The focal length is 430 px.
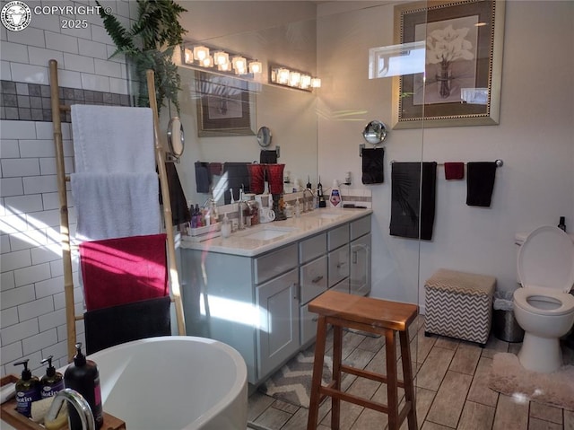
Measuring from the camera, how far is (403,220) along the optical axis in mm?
3238

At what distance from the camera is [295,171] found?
11.5 ft

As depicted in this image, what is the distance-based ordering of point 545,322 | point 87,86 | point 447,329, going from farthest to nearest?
point 447,329, point 545,322, point 87,86

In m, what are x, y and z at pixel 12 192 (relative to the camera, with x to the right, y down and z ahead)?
(-1.19, -0.10, 1.85)

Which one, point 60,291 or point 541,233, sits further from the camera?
point 541,233

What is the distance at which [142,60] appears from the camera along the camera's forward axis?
7.57 feet

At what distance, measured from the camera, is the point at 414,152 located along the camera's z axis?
333 centimetres

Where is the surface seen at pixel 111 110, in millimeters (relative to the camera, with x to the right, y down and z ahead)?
(-854, -506, 2078)

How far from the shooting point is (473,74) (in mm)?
3242

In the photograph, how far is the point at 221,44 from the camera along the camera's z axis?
282 centimetres

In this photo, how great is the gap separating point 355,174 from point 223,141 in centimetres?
122

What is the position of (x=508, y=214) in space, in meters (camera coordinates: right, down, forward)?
(1.69, -0.01, 3.26)

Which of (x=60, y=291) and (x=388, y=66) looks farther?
(x=388, y=66)

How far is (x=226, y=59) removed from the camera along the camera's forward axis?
2.88m

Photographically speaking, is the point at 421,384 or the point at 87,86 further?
the point at 421,384

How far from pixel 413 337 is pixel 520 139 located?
67.2 inches

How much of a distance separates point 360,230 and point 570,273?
1407mm

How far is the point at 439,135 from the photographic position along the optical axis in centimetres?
344

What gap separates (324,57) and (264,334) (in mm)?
2362

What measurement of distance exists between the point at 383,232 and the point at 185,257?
154cm

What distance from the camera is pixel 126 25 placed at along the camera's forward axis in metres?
2.29

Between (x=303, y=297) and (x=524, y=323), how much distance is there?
4.52 feet

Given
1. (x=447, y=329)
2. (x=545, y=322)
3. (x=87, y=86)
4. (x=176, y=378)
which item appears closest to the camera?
(x=176, y=378)
